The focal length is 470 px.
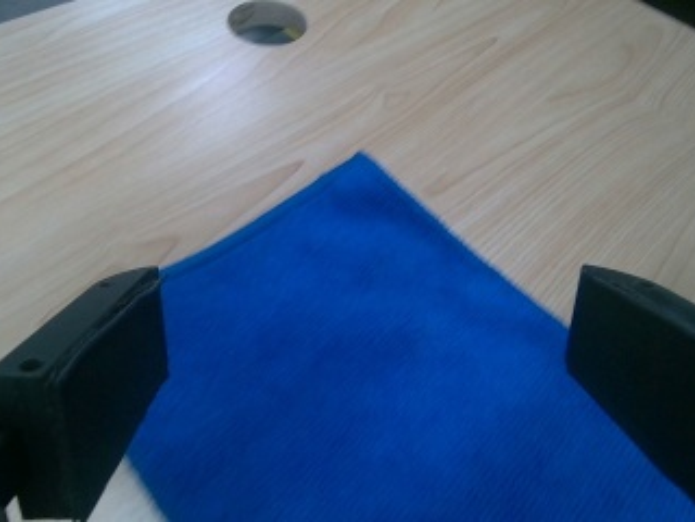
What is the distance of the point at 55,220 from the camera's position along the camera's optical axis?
0.19 metres

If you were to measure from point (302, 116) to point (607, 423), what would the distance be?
0.19 m

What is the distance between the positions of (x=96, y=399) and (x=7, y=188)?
0.594ft

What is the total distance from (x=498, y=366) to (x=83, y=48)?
0.27m

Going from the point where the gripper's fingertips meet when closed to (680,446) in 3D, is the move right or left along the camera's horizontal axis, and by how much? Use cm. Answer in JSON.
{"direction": "right", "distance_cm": 4.9}

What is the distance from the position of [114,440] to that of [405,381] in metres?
0.12

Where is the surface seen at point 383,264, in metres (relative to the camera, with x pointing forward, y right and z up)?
(0.203, 0.015, -0.001)

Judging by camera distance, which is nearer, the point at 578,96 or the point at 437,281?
the point at 437,281

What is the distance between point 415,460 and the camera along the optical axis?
0.531 ft

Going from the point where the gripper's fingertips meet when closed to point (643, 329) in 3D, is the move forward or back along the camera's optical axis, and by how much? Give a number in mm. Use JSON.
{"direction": "back", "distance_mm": 33}

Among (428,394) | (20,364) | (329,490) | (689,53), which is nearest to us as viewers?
(20,364)

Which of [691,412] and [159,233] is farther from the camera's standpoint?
[159,233]

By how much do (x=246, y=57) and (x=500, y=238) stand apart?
174 millimetres

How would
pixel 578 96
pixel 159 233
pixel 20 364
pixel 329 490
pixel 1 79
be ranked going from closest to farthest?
pixel 20 364 < pixel 329 490 < pixel 159 233 < pixel 1 79 < pixel 578 96

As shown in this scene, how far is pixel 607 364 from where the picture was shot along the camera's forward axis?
0.292 ft

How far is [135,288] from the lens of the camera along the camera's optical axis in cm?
8.4

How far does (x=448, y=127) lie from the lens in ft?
0.86

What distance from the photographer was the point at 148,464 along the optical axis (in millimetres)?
148

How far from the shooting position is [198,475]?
14.9 centimetres

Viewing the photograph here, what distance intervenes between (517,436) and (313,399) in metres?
0.07

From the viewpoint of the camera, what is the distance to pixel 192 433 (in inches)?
6.11

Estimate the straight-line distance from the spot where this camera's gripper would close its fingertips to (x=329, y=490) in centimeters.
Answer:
7.8

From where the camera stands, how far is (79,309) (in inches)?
2.95

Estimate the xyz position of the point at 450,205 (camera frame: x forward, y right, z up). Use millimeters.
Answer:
(231, 49, 27)

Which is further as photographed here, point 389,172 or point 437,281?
point 389,172

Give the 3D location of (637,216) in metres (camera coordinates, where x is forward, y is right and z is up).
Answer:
(0.246, 0.145, 0.022)

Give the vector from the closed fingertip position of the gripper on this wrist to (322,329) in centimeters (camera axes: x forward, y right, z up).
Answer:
(6.9, -1.2, -1.9)
